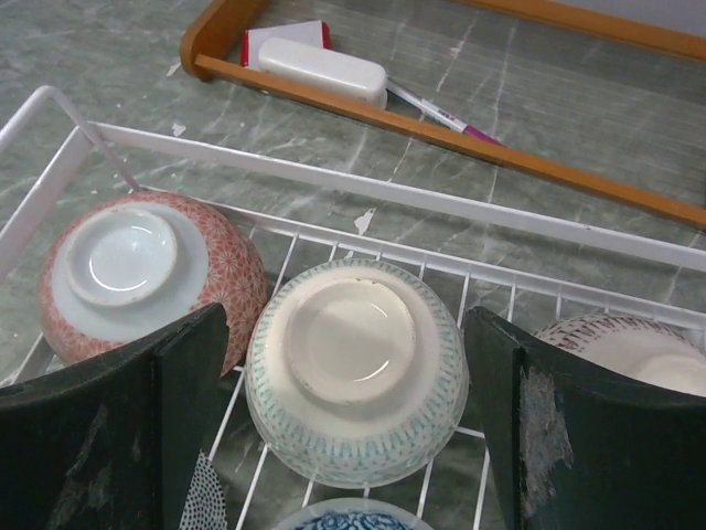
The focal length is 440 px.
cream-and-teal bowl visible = Yes
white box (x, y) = column 321, row 66
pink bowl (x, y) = column 149, row 276
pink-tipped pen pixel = column 441, row 112
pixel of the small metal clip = Small metal clip not found
